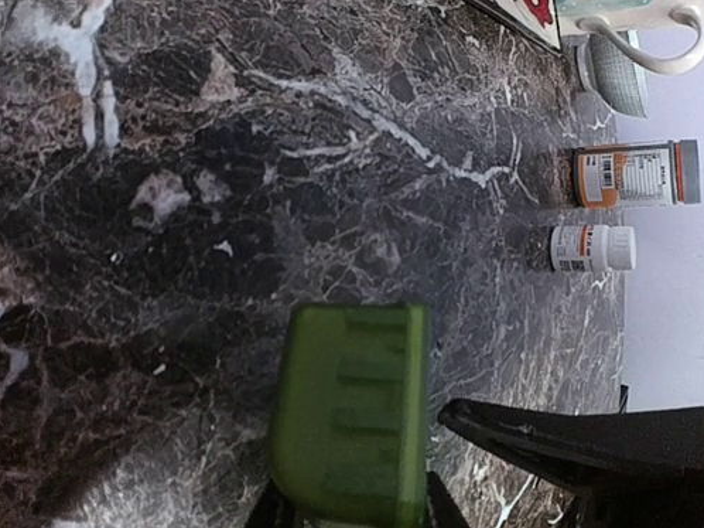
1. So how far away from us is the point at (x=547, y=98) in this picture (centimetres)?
It's about 32 centimetres away.
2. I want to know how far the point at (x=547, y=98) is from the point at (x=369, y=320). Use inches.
approx 12 inches
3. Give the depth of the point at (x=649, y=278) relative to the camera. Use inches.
24 inches or so.
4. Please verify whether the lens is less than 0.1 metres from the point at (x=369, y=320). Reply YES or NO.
YES
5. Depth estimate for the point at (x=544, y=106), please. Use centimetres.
32 centimetres.
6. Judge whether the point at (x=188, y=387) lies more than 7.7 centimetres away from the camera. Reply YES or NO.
YES
